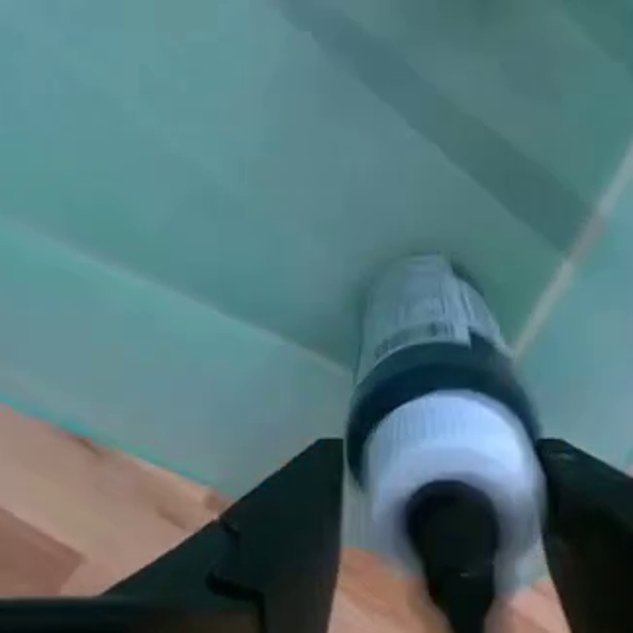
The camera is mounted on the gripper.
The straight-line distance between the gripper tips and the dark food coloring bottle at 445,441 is 1.0 in.
